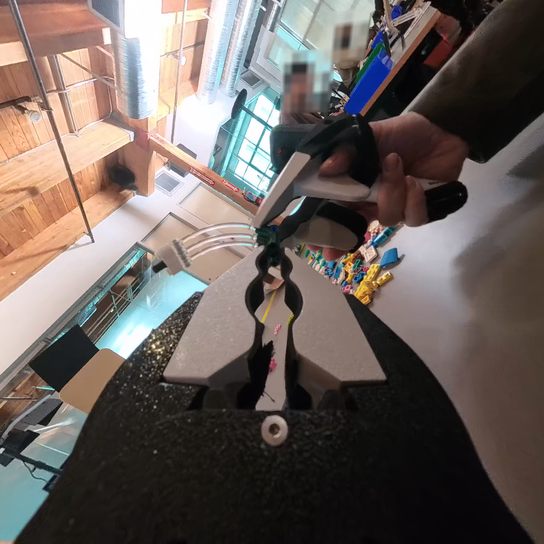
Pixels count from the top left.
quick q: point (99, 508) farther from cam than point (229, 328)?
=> No
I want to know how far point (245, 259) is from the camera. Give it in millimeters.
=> 117
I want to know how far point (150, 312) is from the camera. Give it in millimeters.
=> 3785
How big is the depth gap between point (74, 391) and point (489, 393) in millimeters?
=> 1126
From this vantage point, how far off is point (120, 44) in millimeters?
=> 2128
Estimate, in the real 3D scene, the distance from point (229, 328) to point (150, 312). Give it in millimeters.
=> 4259
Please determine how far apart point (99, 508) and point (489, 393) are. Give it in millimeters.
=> 172
